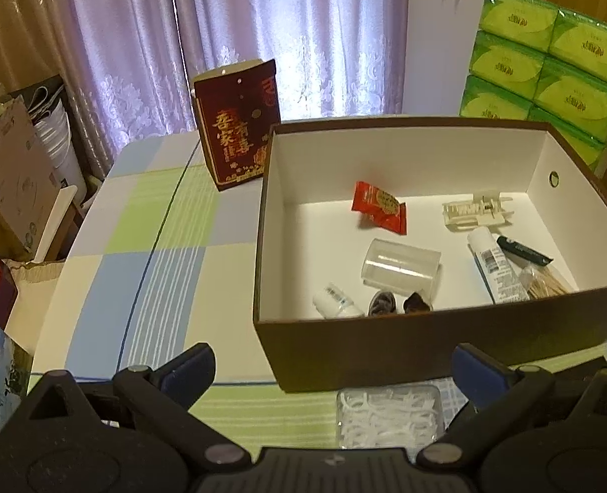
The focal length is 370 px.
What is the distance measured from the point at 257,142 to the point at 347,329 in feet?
1.03

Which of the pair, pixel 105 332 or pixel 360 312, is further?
pixel 105 332

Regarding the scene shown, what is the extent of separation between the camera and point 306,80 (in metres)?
1.37

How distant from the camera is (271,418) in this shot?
295mm

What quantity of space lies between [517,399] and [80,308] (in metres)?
0.45

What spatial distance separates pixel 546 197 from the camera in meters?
0.40

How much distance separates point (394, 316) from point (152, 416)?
0.17 m

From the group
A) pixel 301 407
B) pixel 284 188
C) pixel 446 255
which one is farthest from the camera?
pixel 284 188

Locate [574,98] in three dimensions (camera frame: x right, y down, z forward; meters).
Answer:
(0.377, -0.215, 0.394)

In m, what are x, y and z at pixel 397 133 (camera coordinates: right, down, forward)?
(0.103, -0.126, 0.391)

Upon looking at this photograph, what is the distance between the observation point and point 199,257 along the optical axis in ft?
1.39

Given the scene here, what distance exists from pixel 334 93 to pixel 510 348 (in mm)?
1336

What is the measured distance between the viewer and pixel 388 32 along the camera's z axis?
118.8 centimetres

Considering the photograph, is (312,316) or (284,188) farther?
(284,188)

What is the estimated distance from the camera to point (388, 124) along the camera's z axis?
385 mm

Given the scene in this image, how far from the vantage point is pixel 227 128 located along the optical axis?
429 millimetres

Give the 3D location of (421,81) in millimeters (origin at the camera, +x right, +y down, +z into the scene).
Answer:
(396, -573, 1152)

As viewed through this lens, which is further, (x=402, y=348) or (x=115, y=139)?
(x=115, y=139)

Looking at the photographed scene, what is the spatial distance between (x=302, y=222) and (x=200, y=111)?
18.1 cm

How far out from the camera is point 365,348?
0.24 metres

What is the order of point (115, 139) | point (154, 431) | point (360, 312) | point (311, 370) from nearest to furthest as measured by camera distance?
point (154, 431)
point (311, 370)
point (360, 312)
point (115, 139)

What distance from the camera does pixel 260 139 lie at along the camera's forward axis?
1.519ft

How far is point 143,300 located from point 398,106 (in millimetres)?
1324
